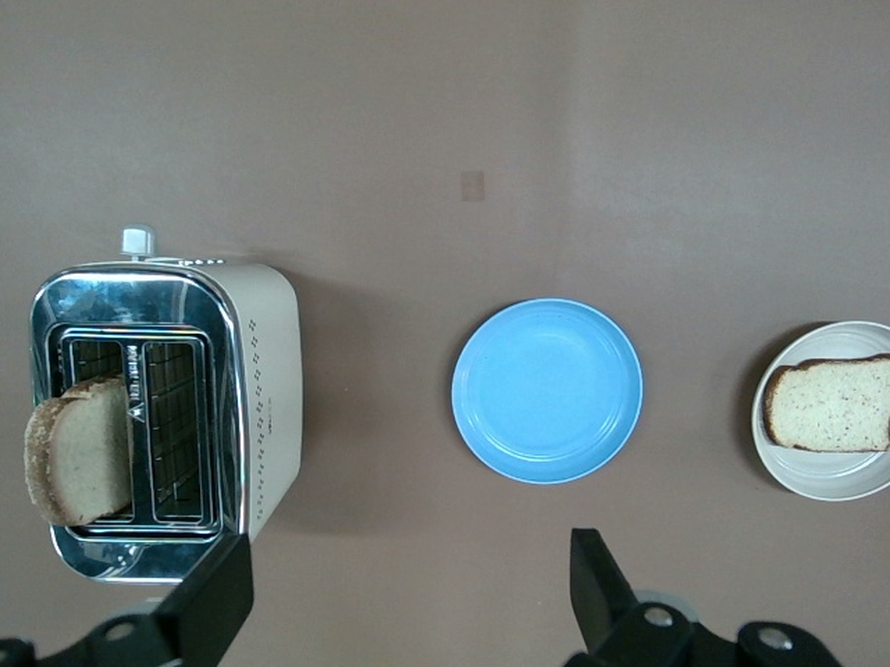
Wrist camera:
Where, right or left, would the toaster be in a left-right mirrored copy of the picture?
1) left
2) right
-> 2
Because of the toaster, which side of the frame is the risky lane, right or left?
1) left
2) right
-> 1
